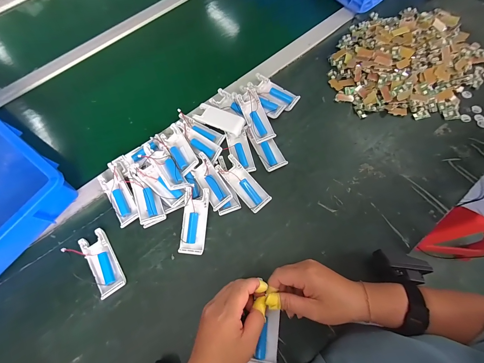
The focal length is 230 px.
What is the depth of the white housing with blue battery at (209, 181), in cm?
39.2
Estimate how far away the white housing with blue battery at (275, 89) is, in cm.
46.6
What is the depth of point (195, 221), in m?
0.367
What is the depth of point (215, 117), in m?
0.442
